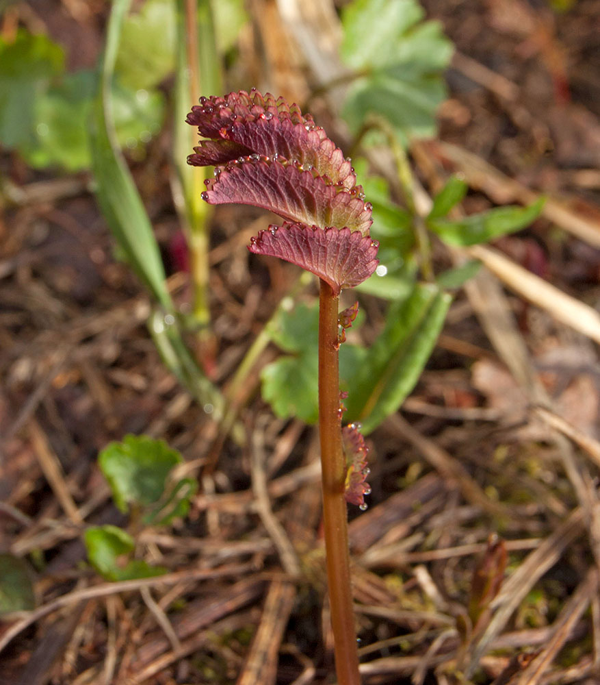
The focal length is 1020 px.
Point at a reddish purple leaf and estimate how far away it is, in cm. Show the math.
Location: (267, 134)
Opposite edges: (192, 111), (349, 162)
Apparent size = √((349 − 192)² + (162 − 111)²) = 165 px
Real size ≈ 2.0 cm
Distance = focal length × real size / apparent size = 1020 × 2.0 / 165 = 12.4 cm
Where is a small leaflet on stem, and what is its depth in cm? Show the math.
Location: (356, 466)
Opposite edges: (352, 423), (359, 508)
Apparent size = √((359 − 352)² + (508 − 423)²) = 85 px
Real size ≈ 1.2 cm
Distance = focal length × real size / apparent size = 1020 × 1.2 / 85 = 14.4 cm
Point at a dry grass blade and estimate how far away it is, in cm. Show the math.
Location: (266, 507)
Opposite edges: (250, 436), (291, 574)
Apparent size = √((291 − 250)² + (574 − 436)²) = 144 px
Real size ≈ 2.7 cm
Distance = focal length × real size / apparent size = 1020 × 2.7 / 144 = 19.1 cm
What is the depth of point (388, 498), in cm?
19.7
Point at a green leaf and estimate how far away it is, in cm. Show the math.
Location: (396, 356)
Opposite edges: (359, 420), (436, 288)
Apparent size = √((436 − 359)² + (420 − 288)²) = 153 px
Real size ≈ 2.7 cm
Distance = focal length × real size / apparent size = 1020 × 2.7 / 153 = 18.0 cm
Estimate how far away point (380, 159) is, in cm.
24.6
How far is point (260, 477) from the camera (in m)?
0.20
